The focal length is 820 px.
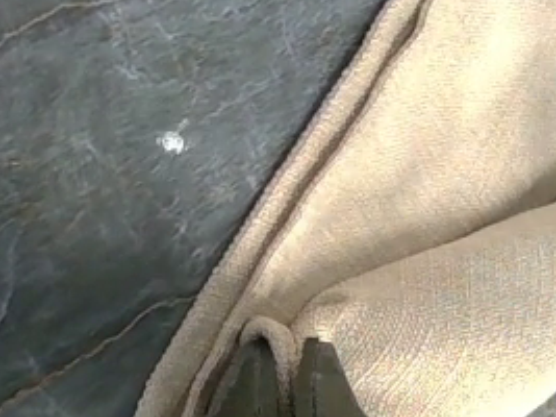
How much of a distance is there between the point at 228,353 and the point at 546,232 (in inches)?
3.46

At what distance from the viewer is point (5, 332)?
116mm

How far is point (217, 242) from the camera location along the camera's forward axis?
142 mm

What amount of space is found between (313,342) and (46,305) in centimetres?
4.7

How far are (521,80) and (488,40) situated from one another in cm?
2.1

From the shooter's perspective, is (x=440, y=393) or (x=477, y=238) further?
(x=477, y=238)

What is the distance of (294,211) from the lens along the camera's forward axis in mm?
150

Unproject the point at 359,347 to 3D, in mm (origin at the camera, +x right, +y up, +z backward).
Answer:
(15, -26, -153)

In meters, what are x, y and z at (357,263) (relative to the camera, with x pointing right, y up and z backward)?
(0.016, -0.011, -0.168)

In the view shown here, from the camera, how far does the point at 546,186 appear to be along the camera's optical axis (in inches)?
8.53

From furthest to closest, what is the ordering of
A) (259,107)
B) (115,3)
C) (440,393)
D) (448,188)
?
1. (448,188)
2. (440,393)
3. (259,107)
4. (115,3)

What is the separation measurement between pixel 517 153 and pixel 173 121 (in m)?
0.106

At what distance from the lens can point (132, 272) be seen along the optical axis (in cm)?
13.0

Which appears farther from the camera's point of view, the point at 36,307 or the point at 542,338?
the point at 542,338

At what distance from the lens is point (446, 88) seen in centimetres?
17.2

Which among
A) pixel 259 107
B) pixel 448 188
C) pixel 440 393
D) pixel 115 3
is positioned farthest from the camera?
pixel 448 188

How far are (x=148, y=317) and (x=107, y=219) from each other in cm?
2.1

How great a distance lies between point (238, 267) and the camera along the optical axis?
145 mm

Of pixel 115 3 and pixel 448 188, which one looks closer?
pixel 115 3

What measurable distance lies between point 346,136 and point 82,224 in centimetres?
5.5

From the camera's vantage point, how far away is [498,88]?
7.35 inches

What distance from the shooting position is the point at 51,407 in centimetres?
12.6

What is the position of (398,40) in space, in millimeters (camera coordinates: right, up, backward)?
(23, 32, -157)
